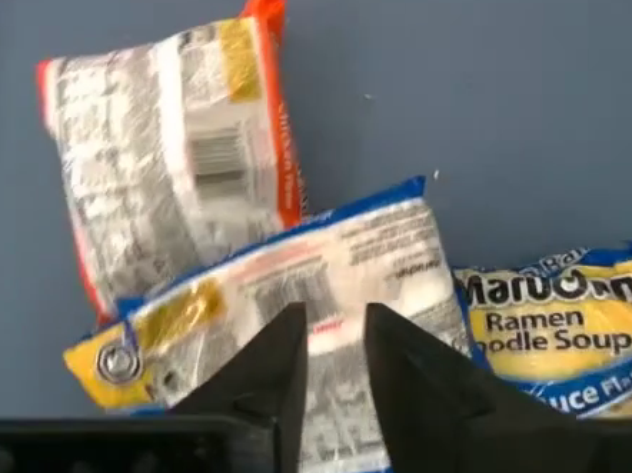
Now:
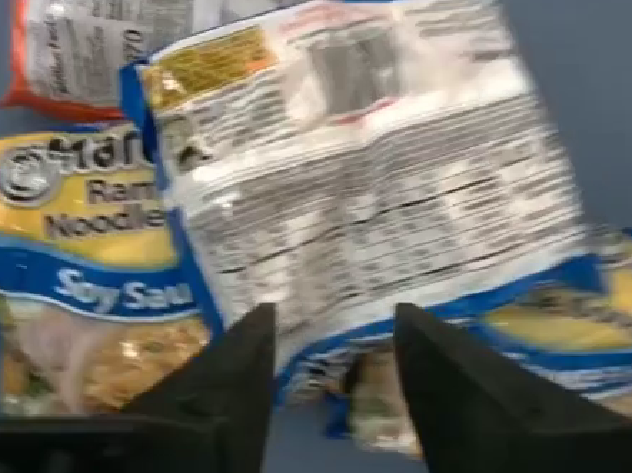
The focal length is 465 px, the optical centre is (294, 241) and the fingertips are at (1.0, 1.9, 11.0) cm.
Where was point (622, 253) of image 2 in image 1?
[586, 282]
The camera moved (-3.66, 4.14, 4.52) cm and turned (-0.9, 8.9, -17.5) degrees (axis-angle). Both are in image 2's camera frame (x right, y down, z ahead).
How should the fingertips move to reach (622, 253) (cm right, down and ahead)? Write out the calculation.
In image 1: (586, 282)
Lens distortion: small
Corrected for the turn = (586, 282) rotated by (0.9, -8.9, 17.5) degrees = (472, 341)
Disparity in x = 472 - 622 = -150 px
Pixels from centre = 472 - 294 = 178 px
Depth = (focal length · move right - pixels from centre · move ahead) / disparity = (465 · (-3.66) - 178 · 4.52) / (-150) = (-1701.9 - 804.56) / (-150) = -2506.46 / (-150) = 16.7 cm
Right of the camera ≈ 12.0 cm
Down from the camera ≈ 0.4 cm
Offset = (right, down, depth) - fingertips = (12.0, 0.4, 16.7) - (1.0, 1.9, 11.0) = (11.0, -1.5, 5.7) cm
Is that point where the fingertips would close? no
